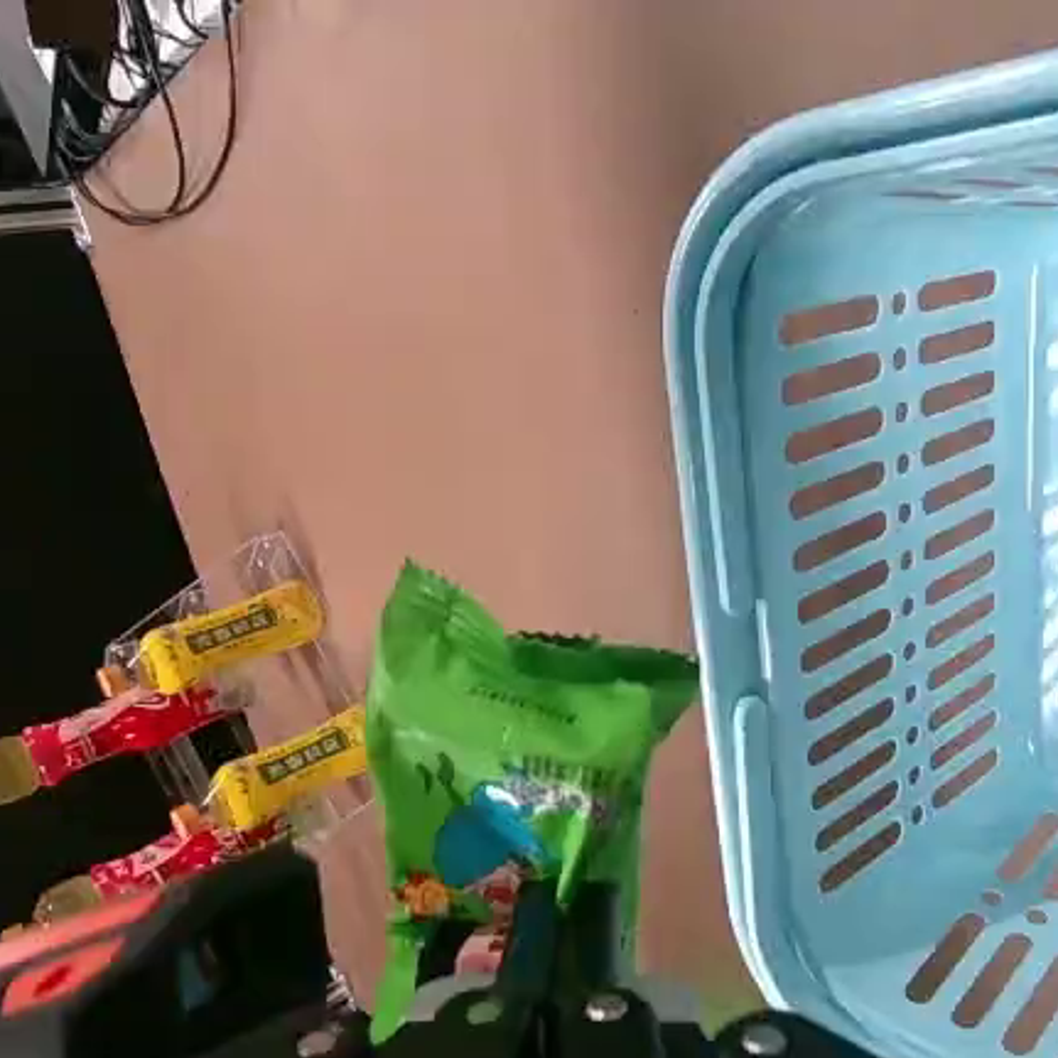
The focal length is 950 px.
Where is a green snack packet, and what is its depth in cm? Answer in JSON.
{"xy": [509, 742], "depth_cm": 15.0}
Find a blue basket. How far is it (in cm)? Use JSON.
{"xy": [1039, 354], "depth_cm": 38.1}
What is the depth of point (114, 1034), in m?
0.190
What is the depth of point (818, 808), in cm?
35.8
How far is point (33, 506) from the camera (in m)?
1.153
